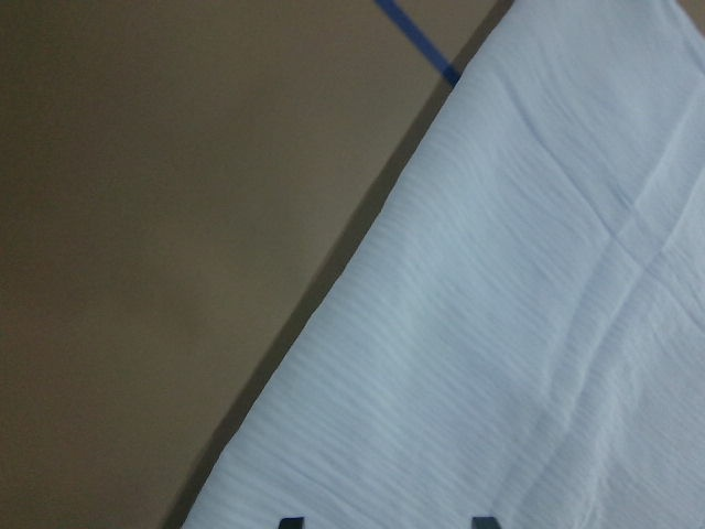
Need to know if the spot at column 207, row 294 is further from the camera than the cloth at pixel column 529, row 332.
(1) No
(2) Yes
1
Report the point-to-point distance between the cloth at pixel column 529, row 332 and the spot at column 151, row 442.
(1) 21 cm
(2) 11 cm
1
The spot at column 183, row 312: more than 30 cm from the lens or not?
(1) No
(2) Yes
1
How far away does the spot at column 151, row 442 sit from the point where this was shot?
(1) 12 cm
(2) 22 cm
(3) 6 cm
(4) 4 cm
2
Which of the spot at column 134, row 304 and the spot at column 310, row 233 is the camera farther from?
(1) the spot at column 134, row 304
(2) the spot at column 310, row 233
2
